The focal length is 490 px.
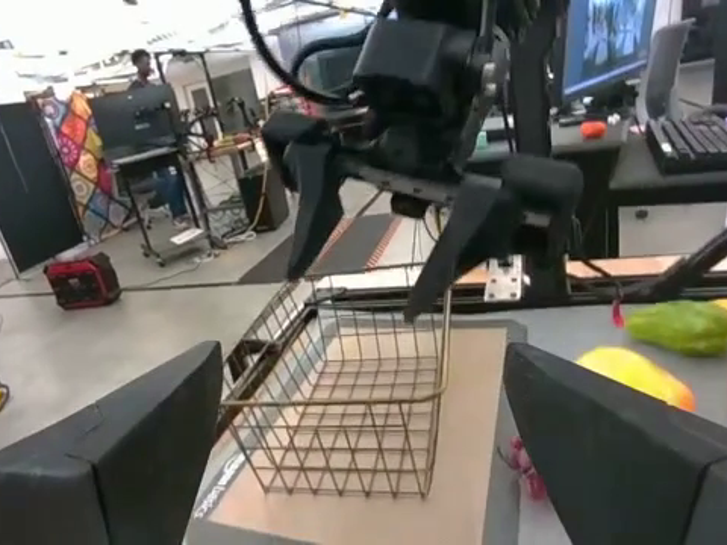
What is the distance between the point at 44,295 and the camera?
13.541 ft

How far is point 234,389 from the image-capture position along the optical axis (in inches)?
23.88

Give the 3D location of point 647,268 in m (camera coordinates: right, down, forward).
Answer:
(0.402, -0.005, 0.732)

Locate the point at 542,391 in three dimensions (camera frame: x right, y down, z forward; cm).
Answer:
(3.3, 2.2, 9.4)

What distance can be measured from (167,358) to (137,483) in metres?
2.924

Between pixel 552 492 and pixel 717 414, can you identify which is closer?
pixel 552 492

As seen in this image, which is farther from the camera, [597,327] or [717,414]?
[597,327]

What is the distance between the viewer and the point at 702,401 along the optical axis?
0.493 metres

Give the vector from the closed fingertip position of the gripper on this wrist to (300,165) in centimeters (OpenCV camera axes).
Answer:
(-3.8, -8.2, 17.5)

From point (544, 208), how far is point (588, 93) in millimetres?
953

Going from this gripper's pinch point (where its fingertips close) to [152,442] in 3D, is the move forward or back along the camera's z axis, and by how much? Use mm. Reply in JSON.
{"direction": "back", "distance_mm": 40}

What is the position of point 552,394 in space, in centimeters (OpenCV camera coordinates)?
(3.4, 2.2, 9.1)

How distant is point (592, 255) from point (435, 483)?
0.873 m

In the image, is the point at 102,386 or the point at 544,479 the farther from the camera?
the point at 102,386

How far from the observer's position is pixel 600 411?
78 mm

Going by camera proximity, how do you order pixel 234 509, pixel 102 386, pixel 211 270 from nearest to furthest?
pixel 234 509 → pixel 102 386 → pixel 211 270

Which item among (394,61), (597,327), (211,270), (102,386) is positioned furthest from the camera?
(211,270)

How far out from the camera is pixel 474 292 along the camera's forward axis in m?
0.767

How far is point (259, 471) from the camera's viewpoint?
0.468 meters

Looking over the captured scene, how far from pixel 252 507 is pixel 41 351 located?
3.402 meters

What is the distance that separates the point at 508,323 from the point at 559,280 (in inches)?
3.83

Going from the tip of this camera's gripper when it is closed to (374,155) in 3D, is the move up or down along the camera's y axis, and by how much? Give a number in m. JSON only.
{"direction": "up", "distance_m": 0.087}

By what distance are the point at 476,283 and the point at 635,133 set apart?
0.824m

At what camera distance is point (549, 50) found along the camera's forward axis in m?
0.576

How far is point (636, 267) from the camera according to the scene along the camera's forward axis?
0.744 m

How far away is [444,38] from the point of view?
239mm

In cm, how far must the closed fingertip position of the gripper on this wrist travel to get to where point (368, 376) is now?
52.6
